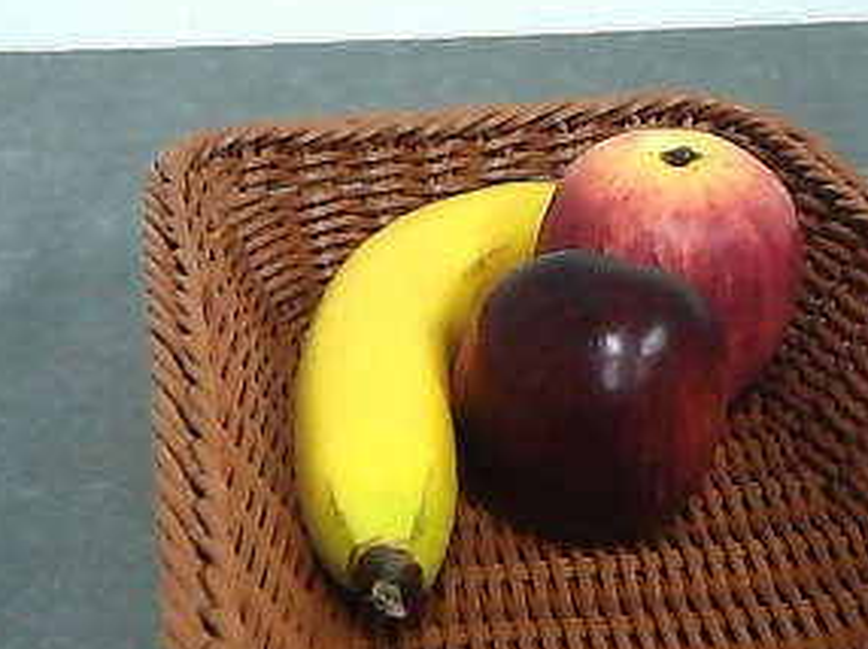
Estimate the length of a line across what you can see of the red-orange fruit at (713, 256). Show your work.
Real size ≈ 6.8 cm
Edges: (583, 153), (790, 317)
Size in pixels = √((790 − 583)² + (317 − 153)²) = 264 px
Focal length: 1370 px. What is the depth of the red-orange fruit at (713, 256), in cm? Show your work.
Distance from the camera = focal length × real size ÷ size in pixels = 1370 × 6.8 ÷ 264 = 35.3 cm
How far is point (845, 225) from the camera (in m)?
0.367
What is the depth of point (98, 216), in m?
0.525
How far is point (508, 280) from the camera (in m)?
0.320
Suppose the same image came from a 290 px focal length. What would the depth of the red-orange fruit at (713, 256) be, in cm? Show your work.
Distance from the camera = focal length × real size ÷ size in pixels = 290 × 6.8 ÷ 264 = 7.5 cm
